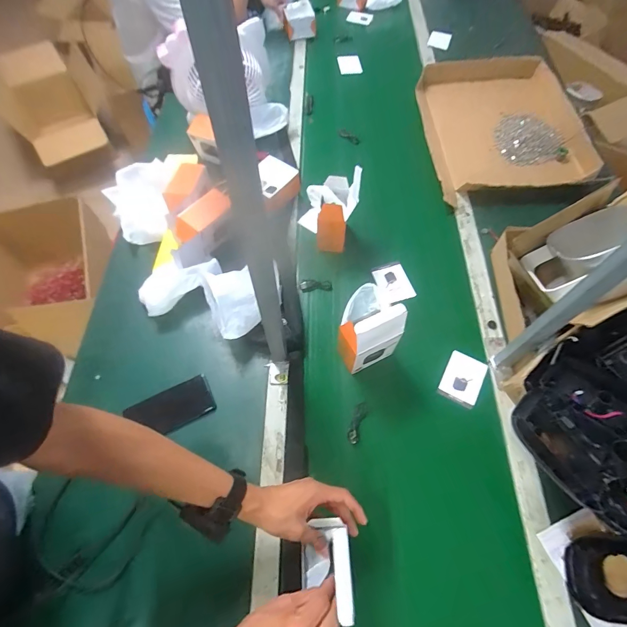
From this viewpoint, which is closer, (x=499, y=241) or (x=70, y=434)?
(x=70, y=434)

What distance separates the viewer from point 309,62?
122.1 centimetres

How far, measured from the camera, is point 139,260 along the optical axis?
84.0 cm

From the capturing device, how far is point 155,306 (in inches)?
28.21

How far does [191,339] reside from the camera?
742mm

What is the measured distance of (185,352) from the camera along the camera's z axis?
728 mm

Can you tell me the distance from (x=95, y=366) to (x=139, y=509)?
30.6 cm

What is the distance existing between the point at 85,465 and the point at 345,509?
1.174 feet

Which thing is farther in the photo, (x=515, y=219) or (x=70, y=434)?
(x=515, y=219)

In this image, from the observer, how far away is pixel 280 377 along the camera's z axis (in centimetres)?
69.9

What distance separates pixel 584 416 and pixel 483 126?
0.840m

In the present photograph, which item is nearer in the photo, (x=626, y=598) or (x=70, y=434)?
(x=70, y=434)

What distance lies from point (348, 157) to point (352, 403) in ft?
2.286

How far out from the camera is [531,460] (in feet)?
2.027

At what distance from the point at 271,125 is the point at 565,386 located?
875mm

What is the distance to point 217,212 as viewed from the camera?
813mm

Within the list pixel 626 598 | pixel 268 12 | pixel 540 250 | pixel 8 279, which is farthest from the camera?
pixel 8 279

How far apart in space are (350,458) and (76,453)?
0.434m

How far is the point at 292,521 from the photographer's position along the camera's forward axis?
0.470 metres

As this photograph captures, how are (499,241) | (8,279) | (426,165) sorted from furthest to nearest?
(8,279)
(426,165)
(499,241)

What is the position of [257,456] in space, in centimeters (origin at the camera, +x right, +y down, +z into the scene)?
(-9.9, 25.4, 64.0)

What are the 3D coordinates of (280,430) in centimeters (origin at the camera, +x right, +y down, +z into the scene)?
(-6.0, 21.4, 66.0)

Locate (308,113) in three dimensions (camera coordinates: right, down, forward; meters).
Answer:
(-0.013, -0.584, 1.051)
